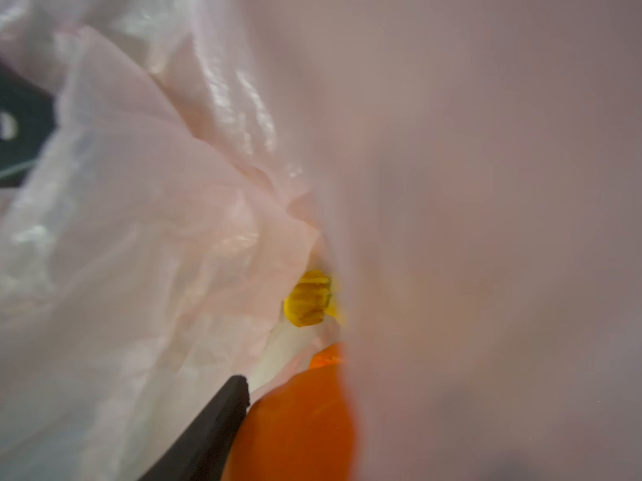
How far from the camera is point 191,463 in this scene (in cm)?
6.2

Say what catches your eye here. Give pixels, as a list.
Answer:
- orange fruit [300,425]

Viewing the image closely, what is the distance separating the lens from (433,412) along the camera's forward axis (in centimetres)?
7.9

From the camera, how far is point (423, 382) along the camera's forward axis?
0.179 m

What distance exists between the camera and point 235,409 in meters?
0.081

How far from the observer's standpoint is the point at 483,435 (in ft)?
0.531
